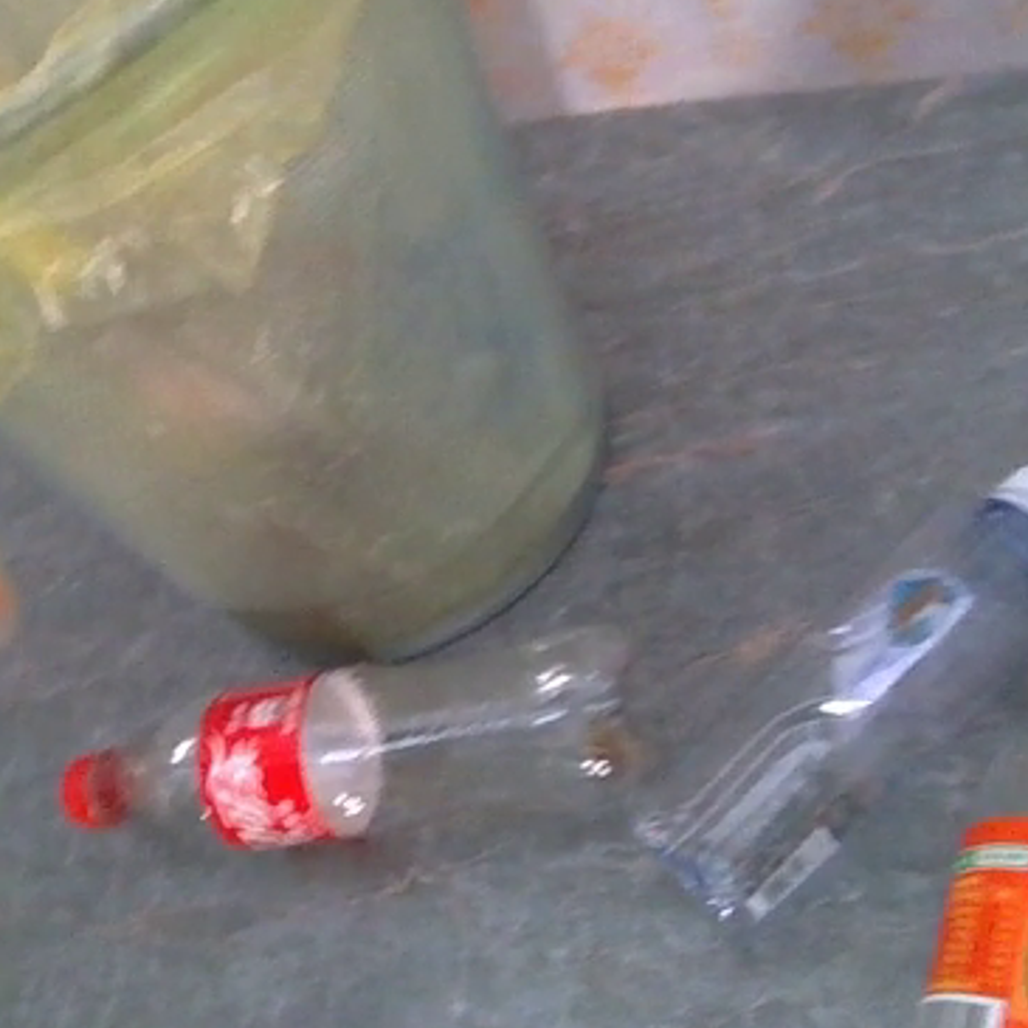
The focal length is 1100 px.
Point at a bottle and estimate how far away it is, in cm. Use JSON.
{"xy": [742, 820], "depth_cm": 31.9}
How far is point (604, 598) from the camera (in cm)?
45.1
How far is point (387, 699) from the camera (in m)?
0.406
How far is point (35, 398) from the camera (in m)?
0.329
